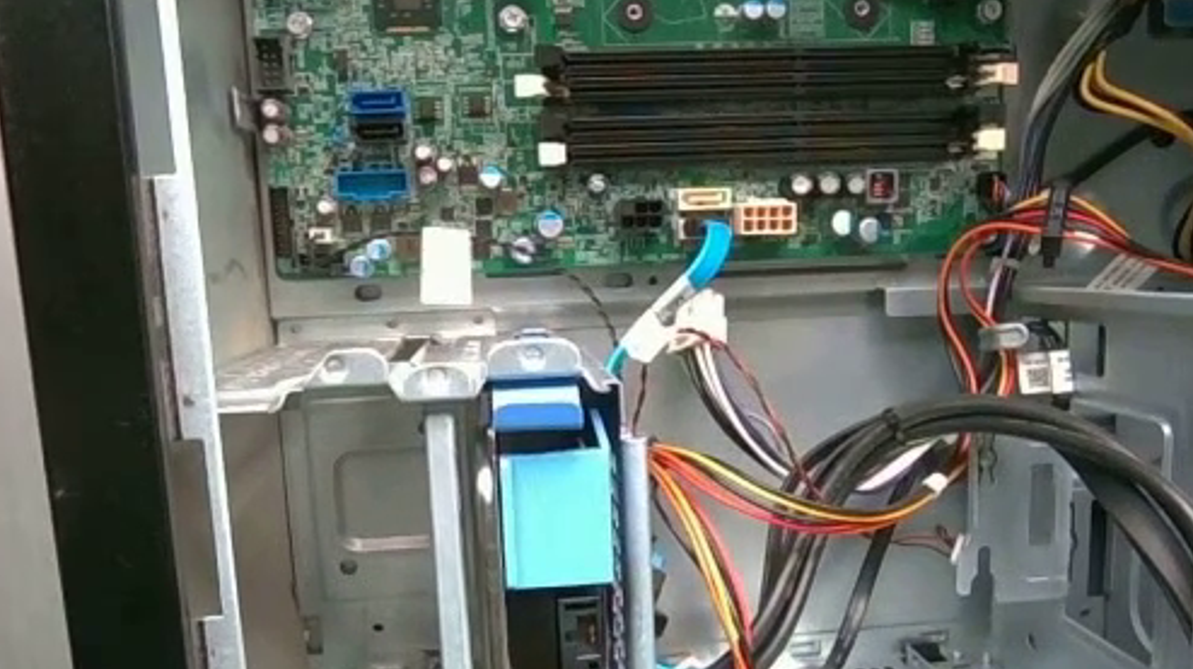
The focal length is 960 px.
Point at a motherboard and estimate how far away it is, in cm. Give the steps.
Position in the image: (566, 37)
Opposite edges: (253, 47), (1002, 30)
Apparent span = sqrt((1002 - 253)^2 + (47 - 30)^2) = 749 px
Actual span ≈ 24.3 cm
Depth = focal length * actual span / apparent span = 960 * 24.3 / 749 = 31.1 cm
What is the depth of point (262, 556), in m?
0.29
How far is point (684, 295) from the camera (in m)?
0.27
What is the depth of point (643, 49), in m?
0.30
